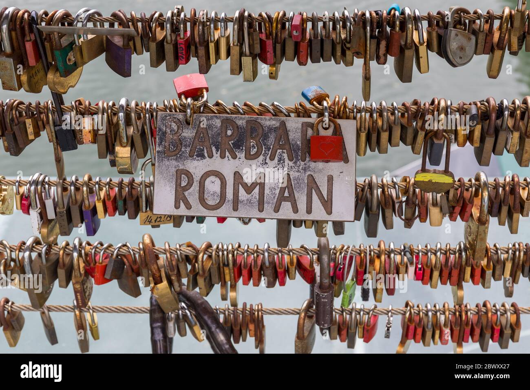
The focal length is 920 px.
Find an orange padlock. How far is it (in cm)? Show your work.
Location: (326, 142)
Opposite edges: (323, 116), (326, 162)
Size in the image = sqrt((326 - 323)^2 + (162 - 116)^2) = 46 px
Real size: about 5.3 cm
Depth = focal length * real size / size in the image = 920 * 5.3 / 46 = 106.0 cm
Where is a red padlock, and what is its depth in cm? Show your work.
Location: (30, 43)
Opposite edges: (25, 13), (34, 65)
Size in the image = sqrt((34 - 25)^2 + (65 - 13)^2) = 53 px
Real size: about 6.1 cm
Depth = focal length * real size / size in the image = 920 * 6.1 / 53 = 105.9 cm
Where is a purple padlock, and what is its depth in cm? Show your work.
Location: (118, 48)
Opposite edges: (117, 10), (121, 76)
Size in the image = sqrt((121 - 117)^2 + (76 - 10)^2) = 66 px
Real size: about 7.8 cm
Depth = focal length * real size / size in the image = 920 * 7.8 / 66 = 108.7 cm
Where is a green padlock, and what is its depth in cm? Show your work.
Location: (63, 49)
Opposite edges: (59, 11), (67, 76)
Size in the image = sqrt((67 - 59)^2 + (76 - 11)^2) = 65 px
Real size: about 7.6 cm
Depth = focal length * real size / size in the image = 920 * 7.6 / 65 = 107.6 cm
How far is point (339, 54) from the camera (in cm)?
111.0
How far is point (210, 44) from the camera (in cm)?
108.9
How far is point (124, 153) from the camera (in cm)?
111.6
